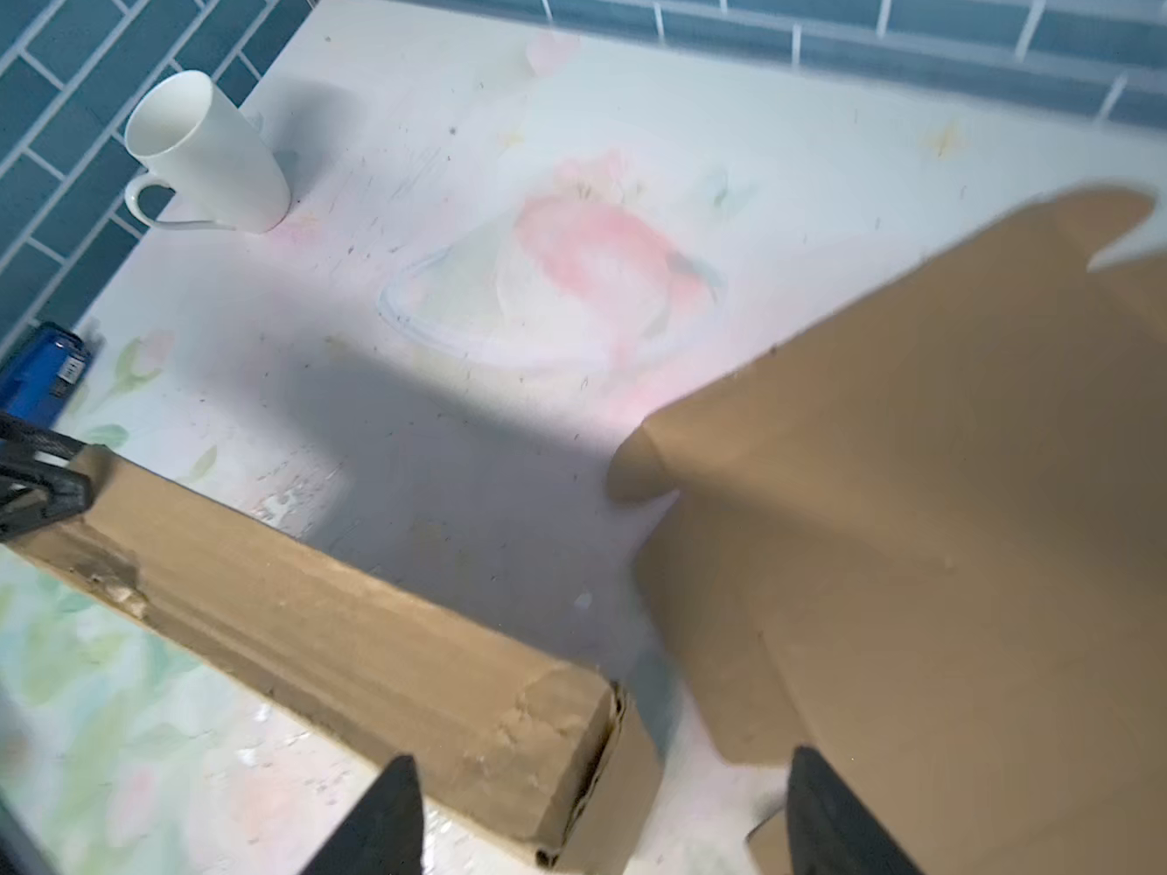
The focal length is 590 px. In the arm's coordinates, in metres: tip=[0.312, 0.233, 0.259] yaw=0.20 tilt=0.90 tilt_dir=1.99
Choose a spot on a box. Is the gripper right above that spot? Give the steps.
Box: pixel (525, 735)
Where the gripper would land: (714, 732)
Offset right in the picture ≈ -0.043 m
Offset up in the picture ≈ 0.005 m
Picture right, in the arm's axes = (cos(yaw), sin(yaw)) = (cos(0.20), sin(0.20)) = (0.980, 0.199)
Picture up, in the arm's axes = (-sin(yaw), cos(yaw)) = (-0.199, 0.980)
Move = offset right × picture right + offset up × picture up = -0.043 × (0.980, 0.199) + 0.005 × (-0.199, 0.980) = (-0.043, -0.004) m
Goal = tip + move = (0.312, 0.233) + (-0.043, -0.004) = (0.269, 0.229) m
Length of the move = √((-0.043)² + (-0.004)²) = 0.043 m
Lined up (within 0.02 m)? 0.043 ≥ 0.02, so no
